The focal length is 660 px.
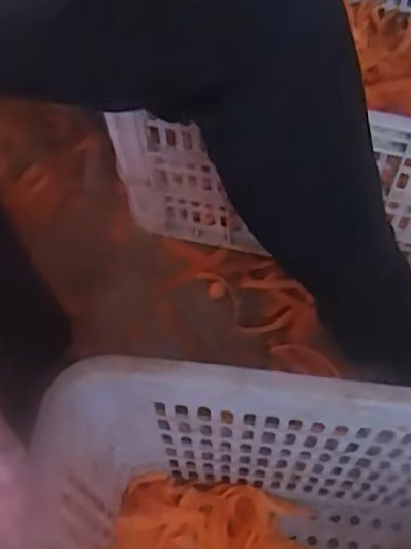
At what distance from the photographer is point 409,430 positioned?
435 mm

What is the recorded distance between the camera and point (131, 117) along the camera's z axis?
0.622 metres

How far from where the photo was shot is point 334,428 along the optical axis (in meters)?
0.448

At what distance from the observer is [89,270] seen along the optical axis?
755 millimetres

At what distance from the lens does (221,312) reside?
0.734 m

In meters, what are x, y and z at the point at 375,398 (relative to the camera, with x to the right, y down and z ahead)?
(0.108, 0.080, 0.409)

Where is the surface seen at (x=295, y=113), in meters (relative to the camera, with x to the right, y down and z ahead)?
(0.061, -0.105, 0.450)

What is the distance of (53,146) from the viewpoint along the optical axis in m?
0.841

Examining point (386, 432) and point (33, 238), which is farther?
point (33, 238)

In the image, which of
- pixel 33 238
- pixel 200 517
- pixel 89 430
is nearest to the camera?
pixel 89 430

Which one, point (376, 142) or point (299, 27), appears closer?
point (299, 27)

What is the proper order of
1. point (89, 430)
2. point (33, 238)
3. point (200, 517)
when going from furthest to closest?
point (33, 238), point (200, 517), point (89, 430)

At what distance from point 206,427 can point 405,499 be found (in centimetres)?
23.2

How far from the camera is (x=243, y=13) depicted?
16.16 inches

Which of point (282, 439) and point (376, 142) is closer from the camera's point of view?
point (282, 439)

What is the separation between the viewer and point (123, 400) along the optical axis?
45.7 cm

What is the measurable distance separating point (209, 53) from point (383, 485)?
1.262ft

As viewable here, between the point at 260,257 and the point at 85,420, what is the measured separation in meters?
0.355

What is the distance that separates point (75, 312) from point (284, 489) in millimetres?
296

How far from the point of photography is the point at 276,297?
2.409ft

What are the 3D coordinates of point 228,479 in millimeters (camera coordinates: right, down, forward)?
(23, 196, 614)

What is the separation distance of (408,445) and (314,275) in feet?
0.574

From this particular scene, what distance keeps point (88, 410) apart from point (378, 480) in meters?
0.267
